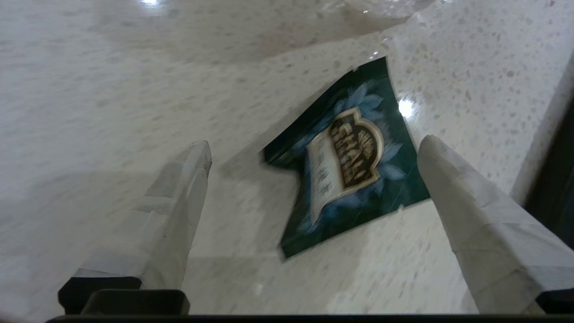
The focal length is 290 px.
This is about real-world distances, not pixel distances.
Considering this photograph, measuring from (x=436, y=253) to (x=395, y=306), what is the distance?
3.5cm

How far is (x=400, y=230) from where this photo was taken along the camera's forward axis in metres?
0.152

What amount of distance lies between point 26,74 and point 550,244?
8.32 inches

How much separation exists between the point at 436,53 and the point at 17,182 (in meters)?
0.215

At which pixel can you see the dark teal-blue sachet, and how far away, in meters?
[351, 162], 0.144 meters

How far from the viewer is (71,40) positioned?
13.9 cm

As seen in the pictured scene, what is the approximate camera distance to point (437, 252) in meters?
0.154

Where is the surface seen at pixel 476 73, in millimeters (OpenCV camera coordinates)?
(100, -47, 157)

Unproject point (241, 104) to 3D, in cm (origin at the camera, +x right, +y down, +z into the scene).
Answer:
(-2.3, -2.8, 14.6)

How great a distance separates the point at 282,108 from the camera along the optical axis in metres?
0.148

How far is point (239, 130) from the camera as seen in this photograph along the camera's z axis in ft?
0.478

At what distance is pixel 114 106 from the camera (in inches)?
5.53

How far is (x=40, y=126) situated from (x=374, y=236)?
169mm

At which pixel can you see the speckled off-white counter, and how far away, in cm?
(111,111), 14.0 cm

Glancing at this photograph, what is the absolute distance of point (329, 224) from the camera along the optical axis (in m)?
0.140

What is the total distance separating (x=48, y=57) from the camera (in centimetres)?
13.8
